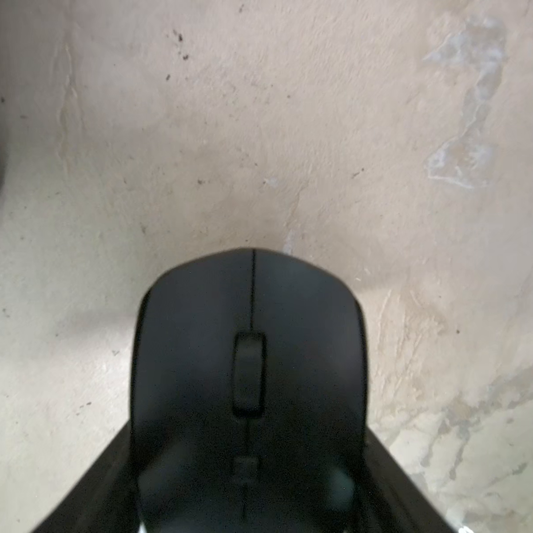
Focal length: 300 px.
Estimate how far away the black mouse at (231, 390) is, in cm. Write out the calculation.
Real size ≈ 5.5 cm
Opposite edges: (131, 390), (366, 390)
Size in the image = 366 − 131 = 235 px
Depth = focal length × real size ÷ size in the image = 300 × 5.5 ÷ 235 = 7.0 cm
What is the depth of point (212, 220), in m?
0.108
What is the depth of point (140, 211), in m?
0.104
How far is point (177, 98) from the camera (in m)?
0.096
